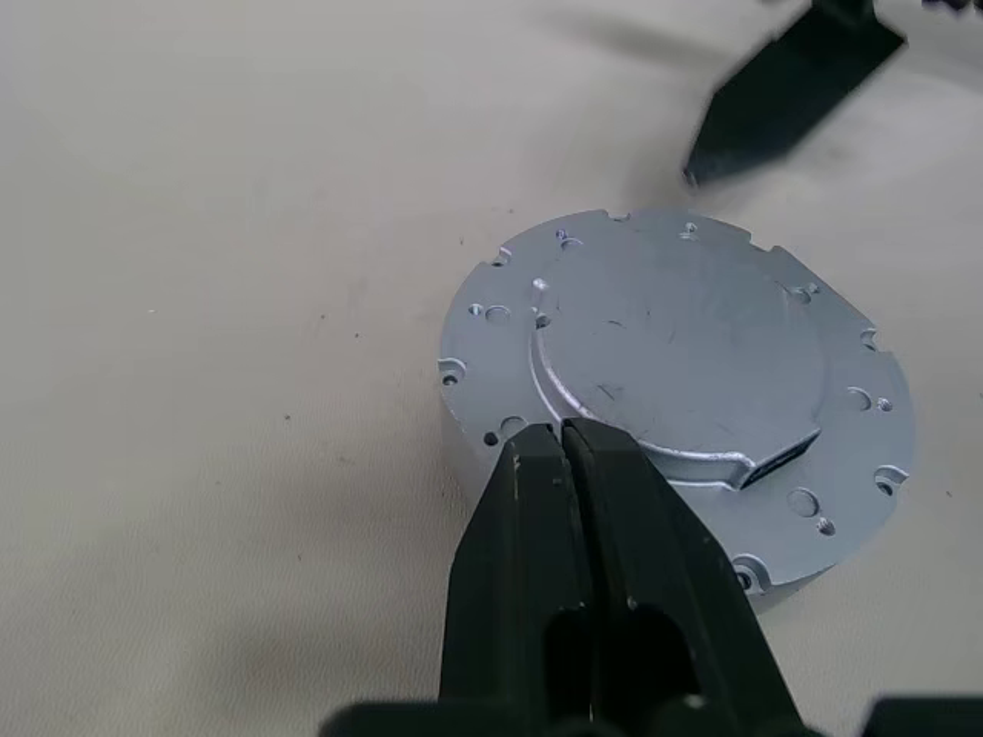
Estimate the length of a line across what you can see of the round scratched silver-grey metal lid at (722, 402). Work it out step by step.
Real span ≈ 9.3 cm
Edge pixels: (449, 312), (910, 464)
Span in pixels = √((910 − 449)² + (464 − 312)²) = 485 px
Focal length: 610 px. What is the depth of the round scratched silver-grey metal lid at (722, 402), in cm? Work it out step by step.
Distance = focal length × real span ÷ span in pixels = 610 × 9.3 ÷ 485 = 11.7 cm
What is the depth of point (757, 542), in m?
0.101
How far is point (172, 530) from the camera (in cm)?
13.2
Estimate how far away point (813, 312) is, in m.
0.130
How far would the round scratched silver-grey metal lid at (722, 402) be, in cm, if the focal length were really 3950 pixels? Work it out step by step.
Distance = focal length × real span ÷ span in pixels = 3950 × 9.3 ÷ 485 = 75.7 cm
